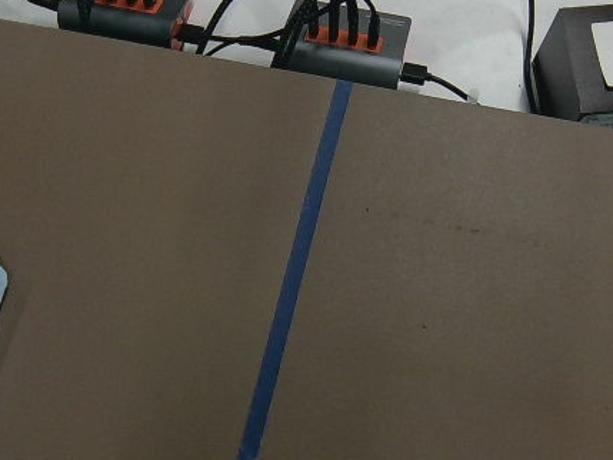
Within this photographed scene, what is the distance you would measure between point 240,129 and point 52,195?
0.386 ft

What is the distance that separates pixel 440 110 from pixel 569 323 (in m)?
0.142

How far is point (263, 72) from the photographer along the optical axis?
1.337ft

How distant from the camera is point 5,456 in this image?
350 millimetres

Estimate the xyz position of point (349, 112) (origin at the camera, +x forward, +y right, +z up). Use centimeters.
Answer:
(39.7, 2.6, 7.1)

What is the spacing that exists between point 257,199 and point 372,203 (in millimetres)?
66

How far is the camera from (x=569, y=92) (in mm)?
444

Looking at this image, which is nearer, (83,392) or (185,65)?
(83,392)

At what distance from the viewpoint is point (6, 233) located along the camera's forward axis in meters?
0.387

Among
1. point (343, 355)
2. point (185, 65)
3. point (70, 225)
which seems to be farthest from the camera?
point (185, 65)

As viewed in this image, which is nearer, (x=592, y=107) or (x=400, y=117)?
(x=400, y=117)

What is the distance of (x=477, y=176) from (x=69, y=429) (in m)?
0.265

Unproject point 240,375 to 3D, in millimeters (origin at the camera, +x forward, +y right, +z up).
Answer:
(355, -35, -78)

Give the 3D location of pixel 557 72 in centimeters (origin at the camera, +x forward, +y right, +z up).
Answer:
(46.0, 17.6, 11.1)

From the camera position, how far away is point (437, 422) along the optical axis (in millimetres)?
342

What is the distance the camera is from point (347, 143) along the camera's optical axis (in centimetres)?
39.1

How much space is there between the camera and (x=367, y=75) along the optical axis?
486 millimetres

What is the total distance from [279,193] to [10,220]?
15.8 centimetres

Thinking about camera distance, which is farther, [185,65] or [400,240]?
[185,65]

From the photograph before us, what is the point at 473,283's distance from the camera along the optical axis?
14.28 inches

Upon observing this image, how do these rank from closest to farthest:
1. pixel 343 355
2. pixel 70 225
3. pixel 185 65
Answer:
pixel 343 355 < pixel 70 225 < pixel 185 65

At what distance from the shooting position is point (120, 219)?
385 mm

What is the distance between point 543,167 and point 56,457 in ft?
1.022
